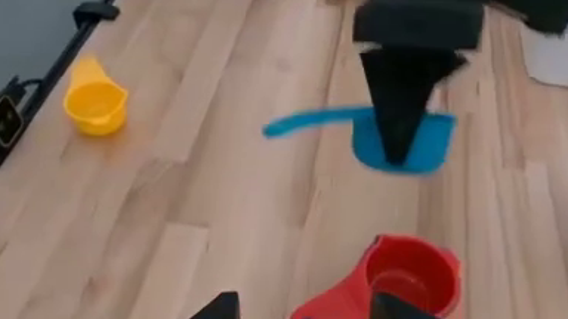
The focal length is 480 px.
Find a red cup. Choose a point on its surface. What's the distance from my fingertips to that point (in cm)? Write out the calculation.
Where the fingertips would meet: at (311, 309), depth ~ 10.9 cm
Red cup: at (408, 269), depth ~ 42.8 cm
Ahead = object depth - fingertip depth = 42.8 - 10.9 = 31.9 cm
Right of the fingertips ~ 11.9 cm
Down from the fingertips ~ 1.9 cm
Total distance = sqrt(ahead**2 + right**2 + down**2) = sqrt(31.9**2 + 11.9**2 + 1.9**2) = 34.1 cm
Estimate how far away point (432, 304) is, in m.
0.406
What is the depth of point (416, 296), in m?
0.426
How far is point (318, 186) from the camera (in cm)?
51.3
